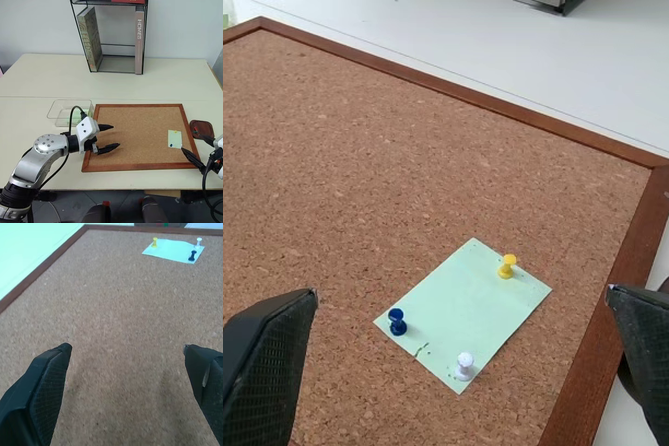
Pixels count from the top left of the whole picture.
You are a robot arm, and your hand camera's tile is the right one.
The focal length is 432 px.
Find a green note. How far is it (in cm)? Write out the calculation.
Location: (466, 310)
Endpoints: (427, 275), (503, 342)
Apparent size = √((503 − 427)² + (342 − 275)²) = 101 px
Real size ≈ 4.9 cm
Depth = focal length × real size ÷ apparent size = 432 × 4.9 ÷ 101 = 21.0 cm
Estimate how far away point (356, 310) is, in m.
0.198
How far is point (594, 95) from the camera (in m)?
0.376
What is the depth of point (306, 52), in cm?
36.5
